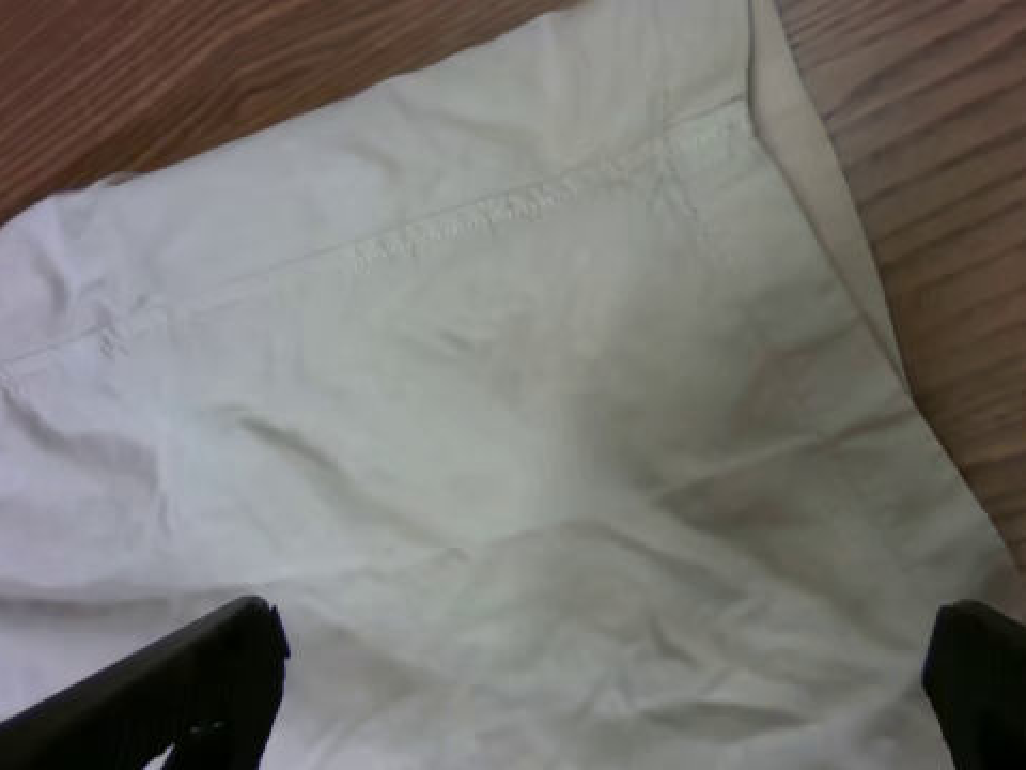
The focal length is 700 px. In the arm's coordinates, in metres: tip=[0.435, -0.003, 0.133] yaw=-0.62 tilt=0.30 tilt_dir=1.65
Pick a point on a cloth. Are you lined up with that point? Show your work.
Cloth: pixel (428, 373)
Where the gripper would land: (690, 410)
Gap right in the image ≈ -0.090 m
Gap up in the image ≈ 0.009 m
Image right, in the arm's axes = (cos(yaw), sin(yaw)) = (cos(-0.62), sin(-0.62)) = (0.814, -0.581)
Image up, in the arm's axes = (-sin(yaw), cos(yaw)) = (0.581, 0.814)
Move = gap right · image right + gap up · image up = -0.090 · (0.814, -0.581) + 0.009 · (0.581, 0.814) = (-0.068, 0.060) m
Target = tip + move = (0.435, -0.003) + (-0.068, 0.060) = (0.367, 0.057) m
Length of the move = √((-0.068)² + 0.060²) = 0.091 m
Lined up (within 0.02 m)? 0.091 ≥ 0.02, so no
